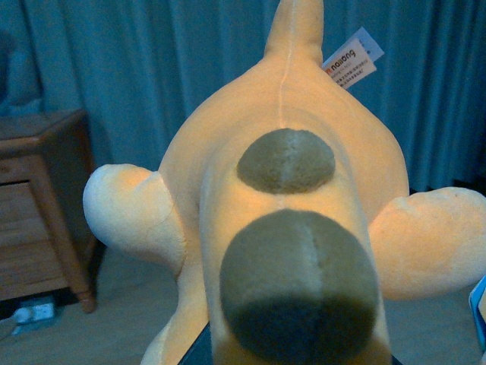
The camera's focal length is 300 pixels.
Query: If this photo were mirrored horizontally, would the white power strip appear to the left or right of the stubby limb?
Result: right
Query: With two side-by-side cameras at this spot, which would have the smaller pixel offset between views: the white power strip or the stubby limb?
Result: the white power strip
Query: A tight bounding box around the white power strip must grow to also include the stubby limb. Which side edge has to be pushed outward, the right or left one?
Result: right
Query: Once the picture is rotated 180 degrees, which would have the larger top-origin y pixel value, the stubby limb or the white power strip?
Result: the stubby limb
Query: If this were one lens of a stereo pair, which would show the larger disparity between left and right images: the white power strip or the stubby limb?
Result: the stubby limb
